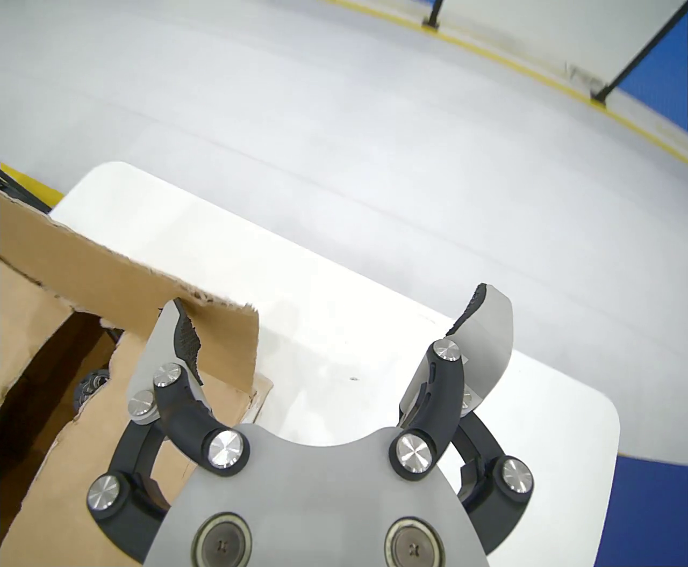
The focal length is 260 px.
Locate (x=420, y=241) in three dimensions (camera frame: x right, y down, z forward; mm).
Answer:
(444, -171, 1238)

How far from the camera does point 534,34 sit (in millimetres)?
1694

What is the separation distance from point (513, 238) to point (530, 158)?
660mm

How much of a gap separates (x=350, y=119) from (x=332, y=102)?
16.5 cm

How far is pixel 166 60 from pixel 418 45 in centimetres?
177.0

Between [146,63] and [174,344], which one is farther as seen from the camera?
[146,63]

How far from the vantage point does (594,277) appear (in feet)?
4.213

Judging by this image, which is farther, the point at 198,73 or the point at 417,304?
the point at 198,73

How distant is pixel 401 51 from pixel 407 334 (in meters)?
2.258

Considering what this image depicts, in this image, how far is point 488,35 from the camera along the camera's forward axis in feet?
6.014

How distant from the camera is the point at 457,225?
129.6cm

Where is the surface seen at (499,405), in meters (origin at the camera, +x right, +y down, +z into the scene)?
(0.254, 0.188, 0.362)

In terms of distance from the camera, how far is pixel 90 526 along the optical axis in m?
0.252

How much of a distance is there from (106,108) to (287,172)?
1118 millimetres

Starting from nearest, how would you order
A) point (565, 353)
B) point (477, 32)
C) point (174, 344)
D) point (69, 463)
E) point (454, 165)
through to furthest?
1. point (174, 344)
2. point (69, 463)
3. point (565, 353)
4. point (454, 165)
5. point (477, 32)

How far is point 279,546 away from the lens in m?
0.045

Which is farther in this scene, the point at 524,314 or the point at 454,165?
the point at 454,165

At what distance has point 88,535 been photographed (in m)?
0.247

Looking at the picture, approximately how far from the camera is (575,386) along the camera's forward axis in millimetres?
377

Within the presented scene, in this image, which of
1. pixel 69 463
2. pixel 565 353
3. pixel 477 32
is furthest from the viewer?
pixel 477 32

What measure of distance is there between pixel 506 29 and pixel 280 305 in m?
2.808

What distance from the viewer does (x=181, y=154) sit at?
1.307m

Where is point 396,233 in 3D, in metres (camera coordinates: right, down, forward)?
(0.330, -0.209, 1.240)
